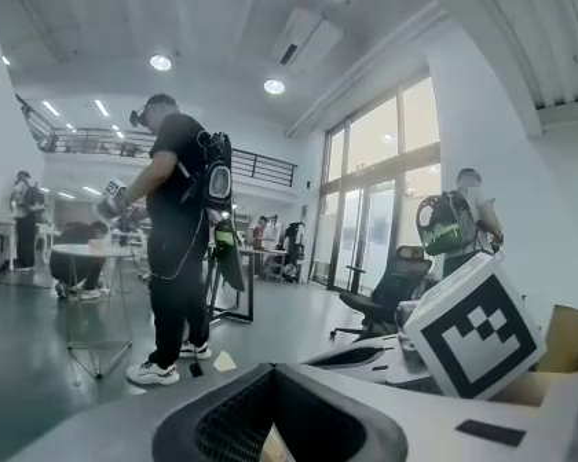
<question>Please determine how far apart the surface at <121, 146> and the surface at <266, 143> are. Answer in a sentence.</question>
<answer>The distance from the surface at <121, 146> to the surface at <266, 143> is 4.2 metres.</answer>
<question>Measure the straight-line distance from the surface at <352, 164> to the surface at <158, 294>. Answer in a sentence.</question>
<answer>Measured in 3D, the distance from the surface at <352, 164> to the surface at <158, 294> is 4.8 metres.</answer>
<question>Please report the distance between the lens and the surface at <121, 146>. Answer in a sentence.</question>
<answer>The camera's distance to the surface at <121, 146> comes out to 4.8 metres.</answer>
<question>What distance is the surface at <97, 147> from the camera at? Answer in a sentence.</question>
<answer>In camera coordinates, the surface at <97, 147> has a depth of 4.4 metres.</answer>
